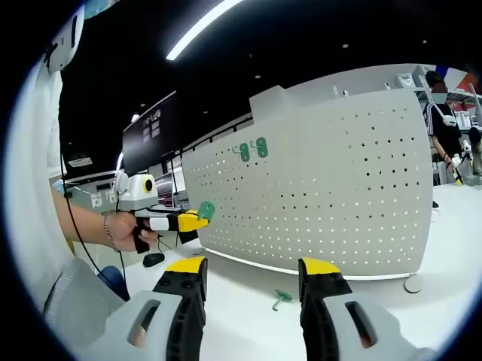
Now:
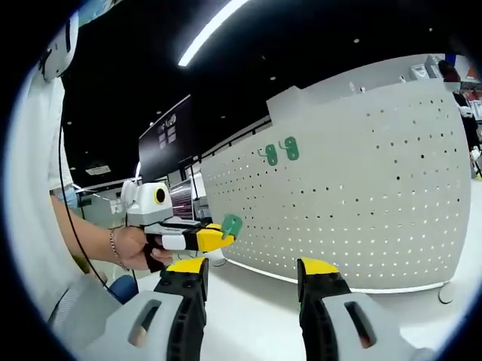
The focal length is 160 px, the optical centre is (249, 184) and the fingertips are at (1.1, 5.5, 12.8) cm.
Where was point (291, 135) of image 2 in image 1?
[263, 136]
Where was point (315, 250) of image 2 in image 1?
[291, 238]
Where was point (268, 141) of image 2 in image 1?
[243, 139]
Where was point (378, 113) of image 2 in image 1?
[352, 118]
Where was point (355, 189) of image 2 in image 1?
[327, 183]
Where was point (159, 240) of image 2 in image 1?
[147, 222]
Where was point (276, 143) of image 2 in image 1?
[248, 142]
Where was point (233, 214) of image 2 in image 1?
[208, 201]
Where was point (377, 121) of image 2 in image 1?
[351, 124]
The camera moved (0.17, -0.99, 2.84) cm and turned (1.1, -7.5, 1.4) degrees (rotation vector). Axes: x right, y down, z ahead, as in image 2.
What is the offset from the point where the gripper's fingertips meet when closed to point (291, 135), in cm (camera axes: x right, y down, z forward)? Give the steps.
Same point in image 1: (263, 136)
Lens distortion: small
Corrected for the turn = (263, 136) rotated by (-1.1, 7.5, -1.4) degrees = (283, 138)
Disparity in x = 283 - 291 = -8 px, too small to triangulate
Depth: about 28.7 cm
Right of the camera: about 8.0 cm
Down from the camera: about -9.4 cm
Offset = (right, down, depth) - fingertips = (8.0, -9.4, 28.7) - (1.1, 5.5, 12.8) = (6.9, -14.9, 15.9) cm
Would closing now pinch that exact spot? no
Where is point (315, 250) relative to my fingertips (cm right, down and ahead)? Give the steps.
Same point in image 1: (291, 238)
Lens distortion: too large to triangulate
Depth: about 28.9 cm
Right of the camera: about 13.5 cm
Down from the camera: about 13.6 cm
Offset = (right, down, depth) - fingertips = (13.5, 13.6, 28.9) - (1.1, 5.5, 12.8) = (12.4, 8.1, 16.1) cm
Would closing now pinch that exact spot? no
